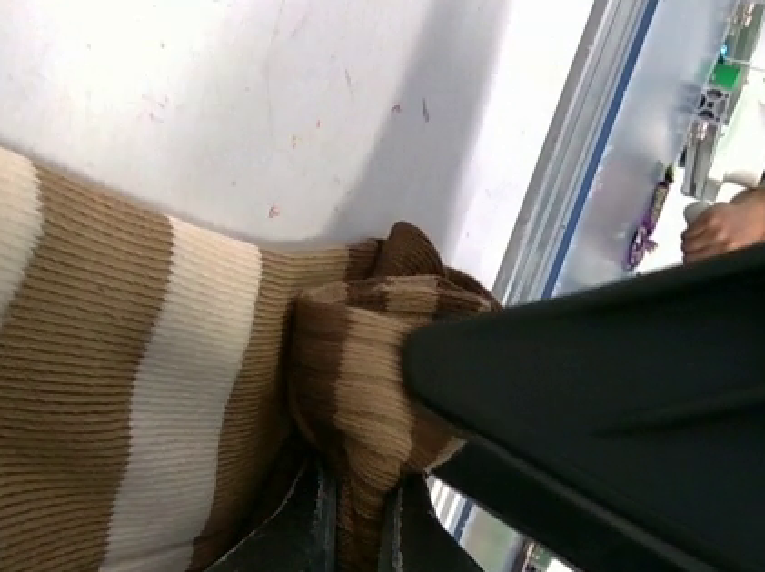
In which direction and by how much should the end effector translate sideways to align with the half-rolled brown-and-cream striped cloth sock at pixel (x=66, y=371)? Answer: 0.033 m left
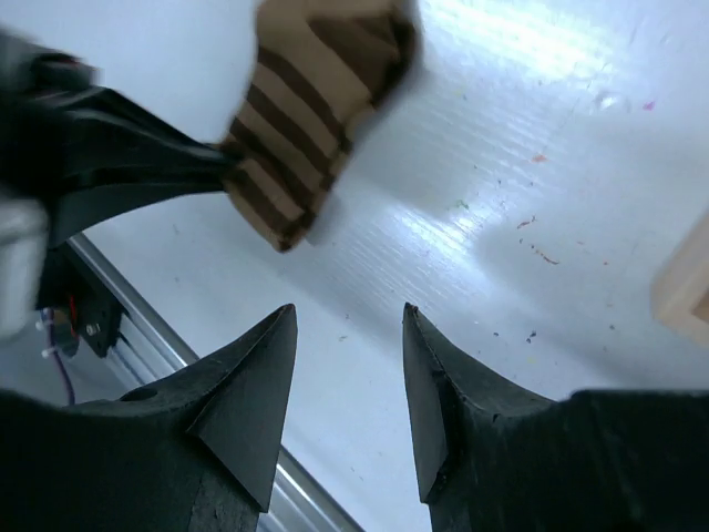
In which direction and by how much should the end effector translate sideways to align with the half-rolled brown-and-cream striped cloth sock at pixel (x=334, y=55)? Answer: 0.010 m left
